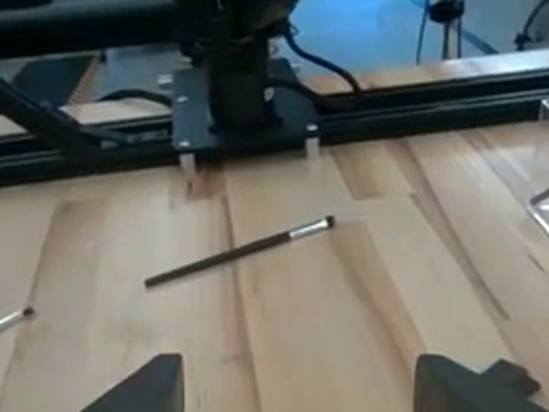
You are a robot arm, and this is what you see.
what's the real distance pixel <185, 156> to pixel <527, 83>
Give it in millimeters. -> 334 millimeters
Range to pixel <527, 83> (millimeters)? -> 656 millimeters
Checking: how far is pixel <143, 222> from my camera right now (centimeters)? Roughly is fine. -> 50 centimeters
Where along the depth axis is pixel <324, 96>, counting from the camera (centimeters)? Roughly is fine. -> 64 centimeters
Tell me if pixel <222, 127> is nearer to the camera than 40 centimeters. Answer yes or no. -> No
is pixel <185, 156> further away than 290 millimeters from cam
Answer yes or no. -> Yes
